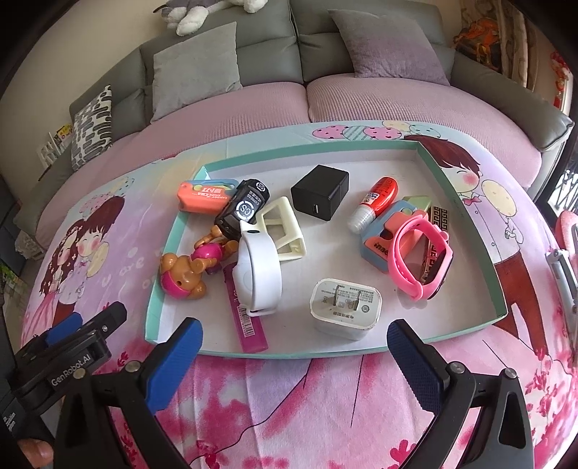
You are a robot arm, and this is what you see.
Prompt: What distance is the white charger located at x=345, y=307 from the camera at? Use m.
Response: Maybe 0.123 m.

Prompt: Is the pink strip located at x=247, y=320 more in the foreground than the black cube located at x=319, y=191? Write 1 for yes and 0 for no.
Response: 1

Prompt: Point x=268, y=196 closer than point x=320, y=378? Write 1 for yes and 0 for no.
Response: 0

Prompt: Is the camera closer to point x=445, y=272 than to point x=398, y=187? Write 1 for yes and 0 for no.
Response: 1

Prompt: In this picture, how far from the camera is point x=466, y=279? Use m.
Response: Its depth is about 0.151 m.

